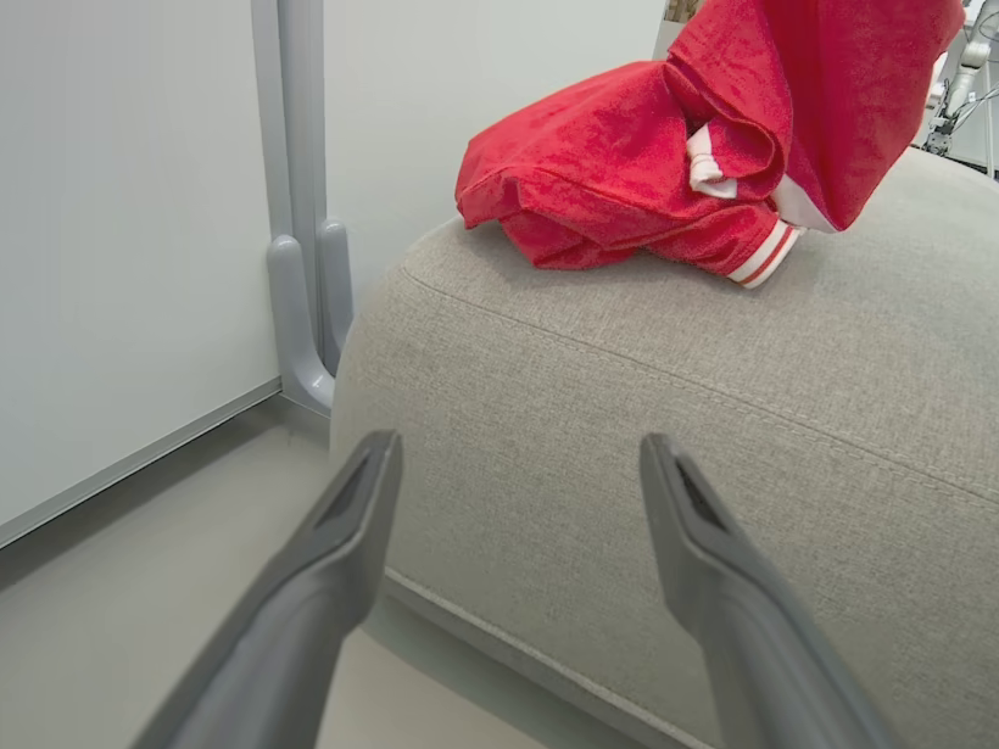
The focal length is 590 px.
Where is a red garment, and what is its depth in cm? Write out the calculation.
Position in the image: (742, 132)
Edges: (470, 143), (909, 143)
Size in the image = 909 - 470 = 439 px
Real size ≈ 24.3 cm
Depth = focal length * real size / size in the image = 590 * 24.3 / 439 = 32.7 cm
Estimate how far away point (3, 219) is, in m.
0.384
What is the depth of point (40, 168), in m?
0.392
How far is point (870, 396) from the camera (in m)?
0.283
